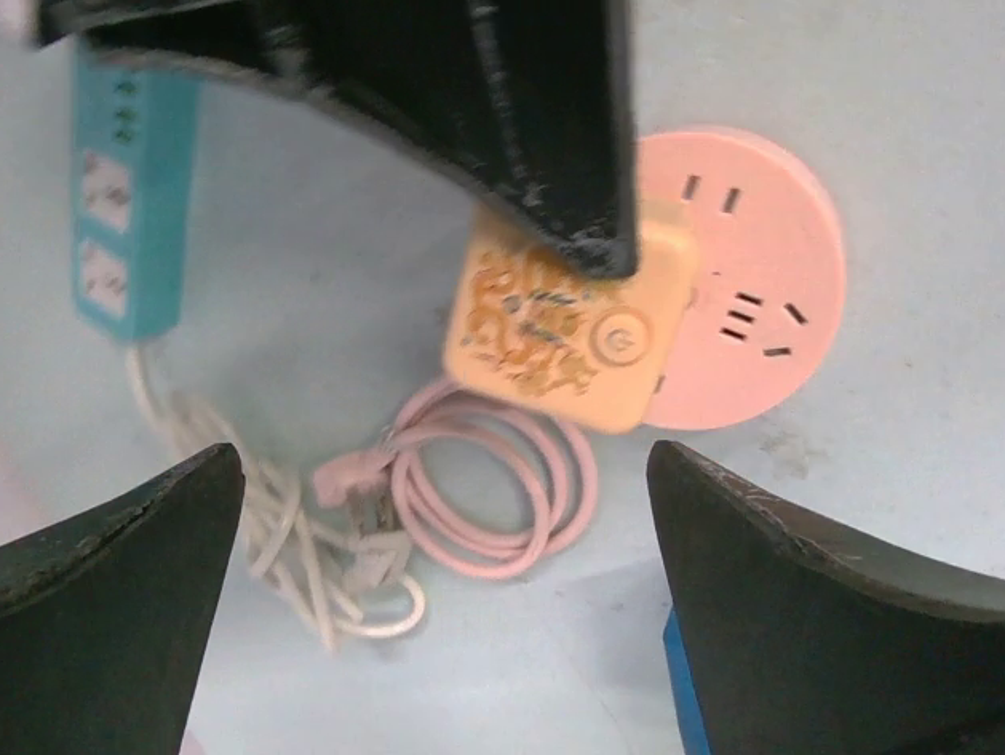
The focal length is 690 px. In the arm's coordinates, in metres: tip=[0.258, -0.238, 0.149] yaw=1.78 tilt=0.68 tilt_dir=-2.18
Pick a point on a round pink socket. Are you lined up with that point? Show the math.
Round pink socket: pixel (767, 303)
Where the gripper would land if it went straight down: (516, 388)
Gap right in the image: about 0.051 m
Gap up in the image: about 0.011 m
Image right, in the arm's axes = (cos(yaw), sin(yaw)) = (cos(1.78), sin(1.78)) = (-0.208, 0.978)
Image up, in the arm's axes = (-sin(yaw), cos(yaw)) = (-0.978, -0.208)
Move = gap right * image right + gap up * image up = 0.051 * (-0.208, 0.978) + 0.011 * (-0.978, -0.208) = (-0.021, 0.048) m
New position = tip + move = (0.258, -0.238) + (-0.021, 0.048) = (0.237, -0.190) m
Length of the move = sqrt((-0.021)^2 + 0.048^2) = 0.052 m
Lined up (within 0.02 m)? 0.052 >= 0.02, so no
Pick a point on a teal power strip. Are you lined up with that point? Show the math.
Teal power strip: pixel (133, 103)
Where the gripper would land if it went straight down: (516, 388)
Gap right in the image: about -0.218 m
Gap up in the image: about 0.066 m
Image right, in the arm's axes = (cos(yaw), sin(yaw)) = (cos(1.78), sin(1.78)) = (-0.208, 0.978)
Image up, in the arm's axes = (-sin(yaw), cos(yaw)) = (-0.978, -0.208)
Move = gap right * image right + gap up * image up = -0.218 * (-0.208, 0.978) + 0.066 * (-0.978, -0.208) = (-0.019, -0.227) m
New position = tip + move = (0.258, -0.238) + (-0.019, -0.227) = (0.239, -0.465) m
Length of the move = sqrt((-0.019)^2 + (-0.227)^2) = 0.228 m
Lined up (within 0.02 m)? 0.228 >= 0.02, so no
